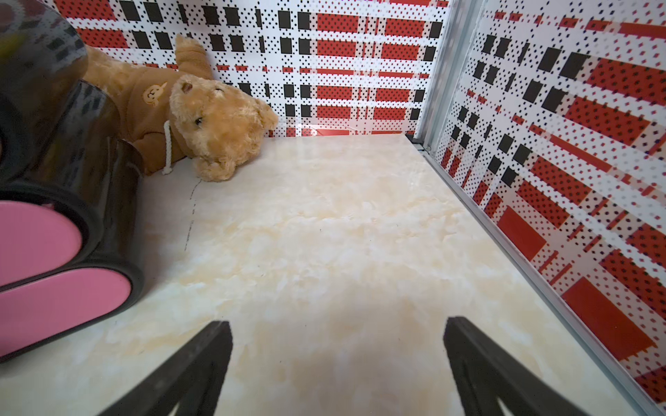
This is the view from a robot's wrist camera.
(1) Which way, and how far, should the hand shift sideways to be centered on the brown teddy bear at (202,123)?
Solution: Left by 0.178 meters.
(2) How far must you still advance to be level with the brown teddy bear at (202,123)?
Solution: 0.258 meters.
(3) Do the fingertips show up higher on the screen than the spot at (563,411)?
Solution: Yes.
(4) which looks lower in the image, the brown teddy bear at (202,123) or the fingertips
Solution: The fingertips.
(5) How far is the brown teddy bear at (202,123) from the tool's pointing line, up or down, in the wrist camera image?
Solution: Up by 0.040 meters.
